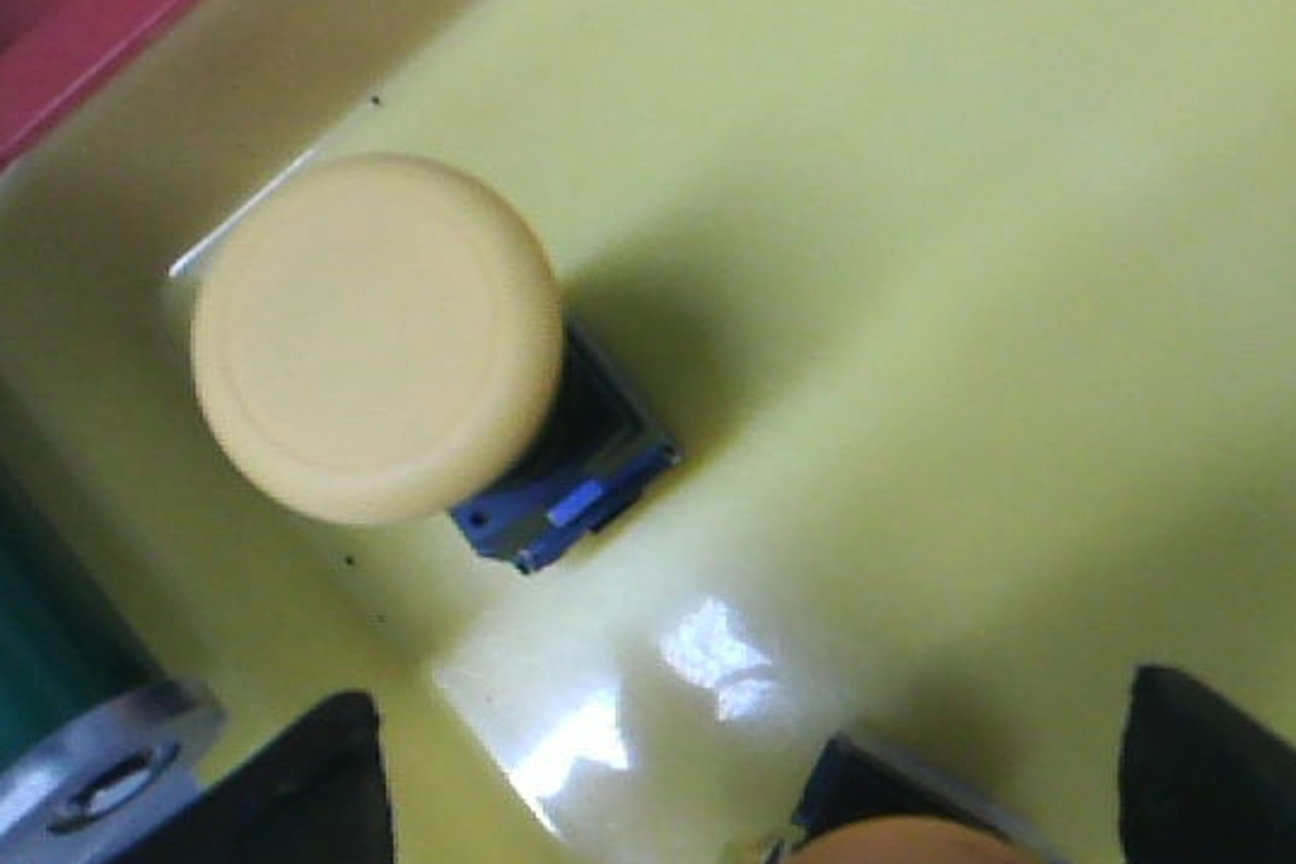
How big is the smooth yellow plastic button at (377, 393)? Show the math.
Physical size: about 3.9 cm
Edges: (377, 155), (377, 522)
Size in pixels = 522 - 155 = 367 px
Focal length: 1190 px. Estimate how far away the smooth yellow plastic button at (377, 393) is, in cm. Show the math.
Depth = focal length * physical size / size in pixels = 1190 * 3.9 / 367 = 12.6 cm
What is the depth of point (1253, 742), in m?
0.10
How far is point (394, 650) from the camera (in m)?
0.20
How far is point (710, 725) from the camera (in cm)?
19.0
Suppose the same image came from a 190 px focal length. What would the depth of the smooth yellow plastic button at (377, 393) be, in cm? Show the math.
Depth = focal length * physical size / size in pixels = 190 * 3.9 / 367 = 2.0 cm
